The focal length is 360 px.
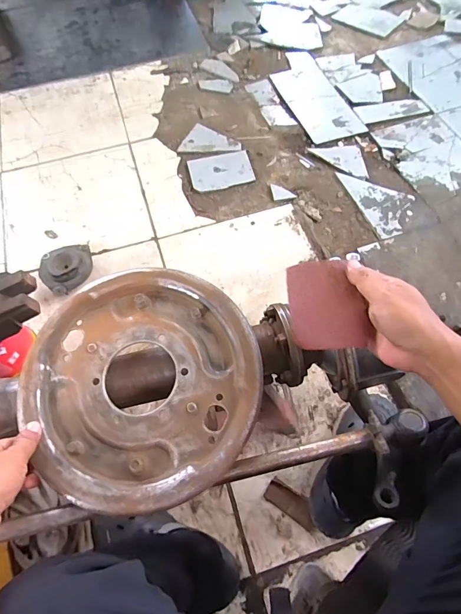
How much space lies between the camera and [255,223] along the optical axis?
1.01 meters

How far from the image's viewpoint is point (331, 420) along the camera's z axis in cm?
77.8

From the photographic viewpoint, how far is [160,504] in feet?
1.32

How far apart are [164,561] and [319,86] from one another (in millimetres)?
1408

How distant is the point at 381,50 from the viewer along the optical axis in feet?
4.35

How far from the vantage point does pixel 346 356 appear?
465 mm

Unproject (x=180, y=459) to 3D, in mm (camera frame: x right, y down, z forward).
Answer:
(-59, 179, 426)

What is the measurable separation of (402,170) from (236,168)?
1.649 ft

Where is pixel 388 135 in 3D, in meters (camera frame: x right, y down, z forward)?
(0.498, -0.543, 1.147)

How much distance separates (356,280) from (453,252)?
0.71 meters

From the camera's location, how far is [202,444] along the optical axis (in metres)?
0.43

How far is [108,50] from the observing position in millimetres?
1362

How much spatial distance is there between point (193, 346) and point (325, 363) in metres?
0.20

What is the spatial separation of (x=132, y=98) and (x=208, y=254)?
70.1cm

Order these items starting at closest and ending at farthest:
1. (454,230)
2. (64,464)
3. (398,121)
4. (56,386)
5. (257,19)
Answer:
(64,464)
(56,386)
(454,230)
(398,121)
(257,19)

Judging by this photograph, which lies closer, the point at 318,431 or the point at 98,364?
the point at 98,364

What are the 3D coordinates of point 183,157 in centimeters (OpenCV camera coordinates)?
(-14.7, -46.6, 112.8)

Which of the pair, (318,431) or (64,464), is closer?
(64,464)

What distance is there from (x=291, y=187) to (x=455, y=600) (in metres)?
0.99

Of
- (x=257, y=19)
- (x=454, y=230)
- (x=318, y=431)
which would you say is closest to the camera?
(x=318, y=431)

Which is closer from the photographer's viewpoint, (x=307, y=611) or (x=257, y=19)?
(x=307, y=611)

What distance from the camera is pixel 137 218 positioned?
1030 millimetres

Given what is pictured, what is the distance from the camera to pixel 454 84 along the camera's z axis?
1.25m
